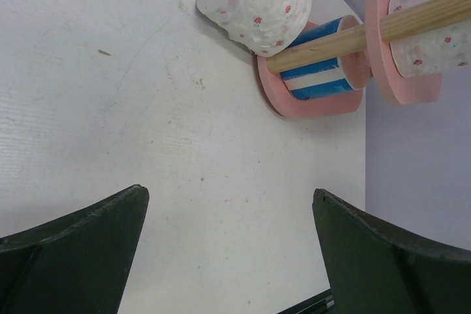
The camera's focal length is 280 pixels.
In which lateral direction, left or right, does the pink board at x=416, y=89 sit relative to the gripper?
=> right
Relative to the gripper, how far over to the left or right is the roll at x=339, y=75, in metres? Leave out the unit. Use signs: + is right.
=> +0.146
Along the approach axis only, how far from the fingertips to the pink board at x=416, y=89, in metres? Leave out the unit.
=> 0.272
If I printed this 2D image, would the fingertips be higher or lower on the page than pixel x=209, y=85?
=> lower
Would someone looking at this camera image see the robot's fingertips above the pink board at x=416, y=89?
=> no
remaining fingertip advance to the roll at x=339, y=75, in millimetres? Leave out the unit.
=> 269
